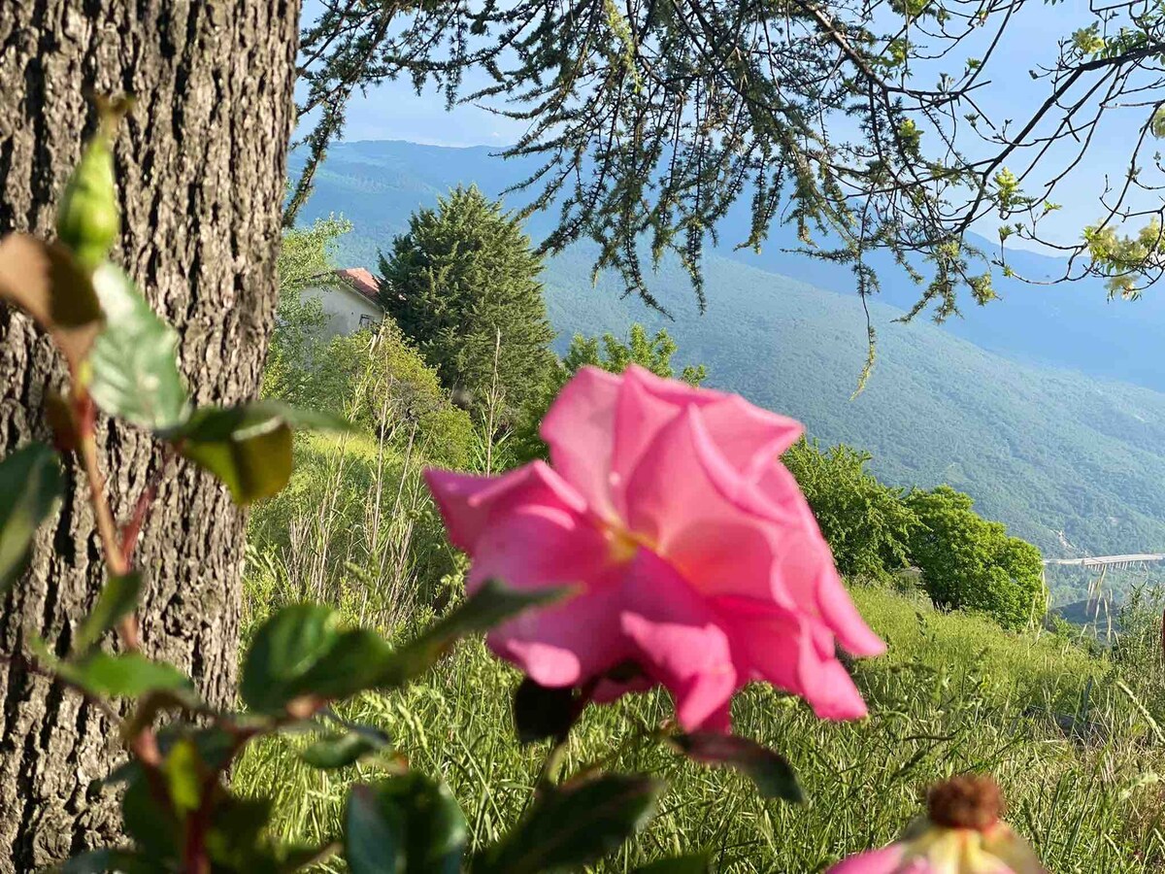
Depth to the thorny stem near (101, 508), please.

about 28.7cm

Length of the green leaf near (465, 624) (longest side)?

about 4.1cm

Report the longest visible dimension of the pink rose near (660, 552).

about 11.3cm

